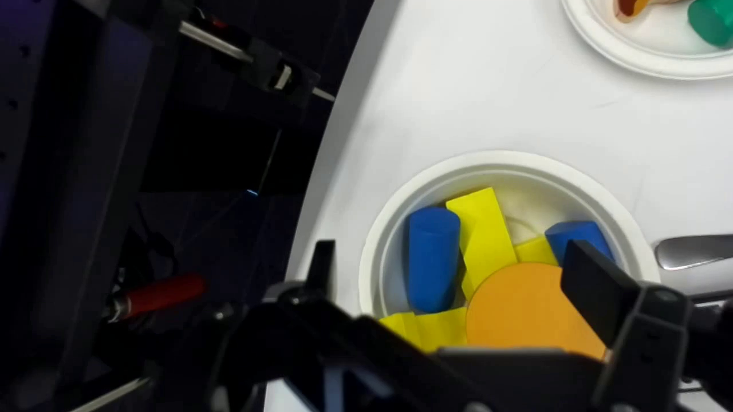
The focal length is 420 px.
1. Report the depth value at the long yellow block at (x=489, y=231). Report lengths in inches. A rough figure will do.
about 10 inches
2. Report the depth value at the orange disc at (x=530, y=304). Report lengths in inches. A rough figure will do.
about 9 inches
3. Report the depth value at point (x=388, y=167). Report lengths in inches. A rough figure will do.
about 12 inches
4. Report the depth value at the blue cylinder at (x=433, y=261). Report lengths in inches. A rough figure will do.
about 10 inches
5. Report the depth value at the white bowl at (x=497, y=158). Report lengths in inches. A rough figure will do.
about 9 inches
